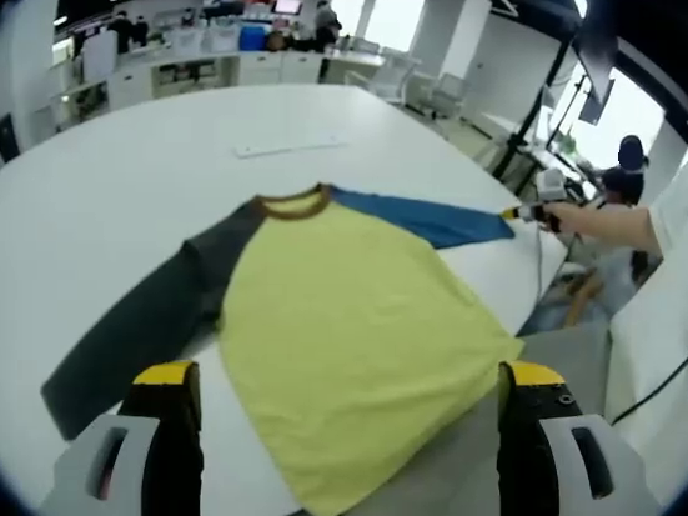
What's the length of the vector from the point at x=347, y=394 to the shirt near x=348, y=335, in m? Best guess: 0.071 m.
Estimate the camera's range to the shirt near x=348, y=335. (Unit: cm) Approximately 30.2 cm.
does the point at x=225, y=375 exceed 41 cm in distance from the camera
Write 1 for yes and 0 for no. 0
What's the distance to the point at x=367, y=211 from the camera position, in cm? About 45.9 cm.
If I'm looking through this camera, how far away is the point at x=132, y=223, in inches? Roughly 12.9 in from the viewpoint.
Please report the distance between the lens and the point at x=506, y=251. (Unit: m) Maybe 0.492 m.
